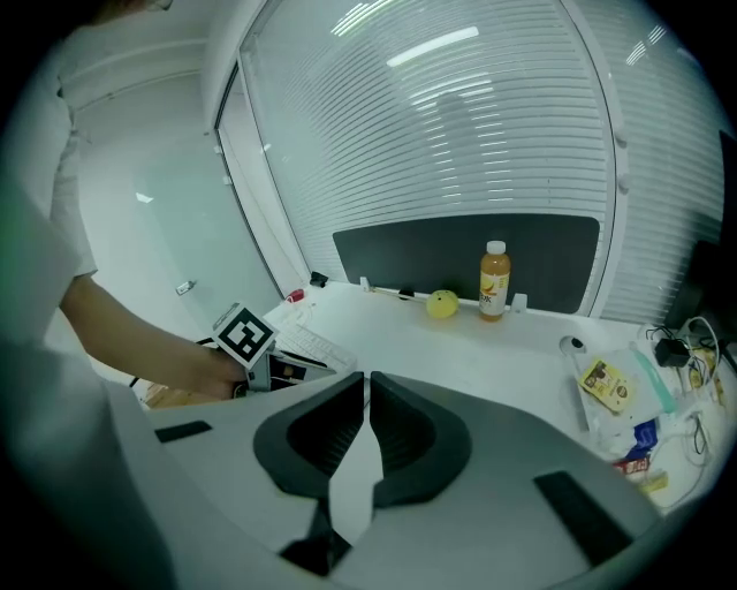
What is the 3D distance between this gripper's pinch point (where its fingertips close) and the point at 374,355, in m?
0.309

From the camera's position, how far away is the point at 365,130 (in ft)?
1.206

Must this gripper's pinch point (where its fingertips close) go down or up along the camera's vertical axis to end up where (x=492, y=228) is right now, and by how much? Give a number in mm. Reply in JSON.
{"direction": "up", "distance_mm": 186}

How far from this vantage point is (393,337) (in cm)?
43.2

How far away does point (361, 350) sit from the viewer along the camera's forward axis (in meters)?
0.423

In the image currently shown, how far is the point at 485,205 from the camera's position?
0.314 meters

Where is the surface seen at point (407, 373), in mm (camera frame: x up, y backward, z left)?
(-167, -337, -75)

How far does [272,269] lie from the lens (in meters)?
1.581

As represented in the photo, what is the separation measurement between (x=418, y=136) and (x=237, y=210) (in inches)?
63.66

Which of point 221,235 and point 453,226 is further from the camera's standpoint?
point 221,235

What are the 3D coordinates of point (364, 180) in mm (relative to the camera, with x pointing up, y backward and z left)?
(325, -456, 18)

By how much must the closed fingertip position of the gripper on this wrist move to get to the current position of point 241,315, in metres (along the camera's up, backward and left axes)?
(0.024, -0.084, 0.156)

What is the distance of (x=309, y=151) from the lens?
50.6 centimetres

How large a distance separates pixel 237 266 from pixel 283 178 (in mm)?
1095

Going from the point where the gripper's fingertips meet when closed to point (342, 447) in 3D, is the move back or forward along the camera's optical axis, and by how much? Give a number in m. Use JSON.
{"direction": "back", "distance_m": 0.026}

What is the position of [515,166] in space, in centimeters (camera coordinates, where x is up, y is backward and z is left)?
(24.4, -23.5, -28.0)

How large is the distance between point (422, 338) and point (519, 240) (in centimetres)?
30.6

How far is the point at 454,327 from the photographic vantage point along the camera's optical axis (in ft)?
1.307

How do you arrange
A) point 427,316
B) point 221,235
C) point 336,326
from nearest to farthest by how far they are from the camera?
1. point 427,316
2. point 336,326
3. point 221,235

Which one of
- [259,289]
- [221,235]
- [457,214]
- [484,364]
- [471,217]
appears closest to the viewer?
[484,364]

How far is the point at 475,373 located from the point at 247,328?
1.251 feet

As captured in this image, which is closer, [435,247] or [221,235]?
[435,247]

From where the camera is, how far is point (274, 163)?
0.642m

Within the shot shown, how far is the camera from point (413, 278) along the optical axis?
517 mm

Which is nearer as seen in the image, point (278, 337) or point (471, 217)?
point (471, 217)

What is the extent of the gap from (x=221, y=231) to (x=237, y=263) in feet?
1.048

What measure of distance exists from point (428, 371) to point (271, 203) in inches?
70.32
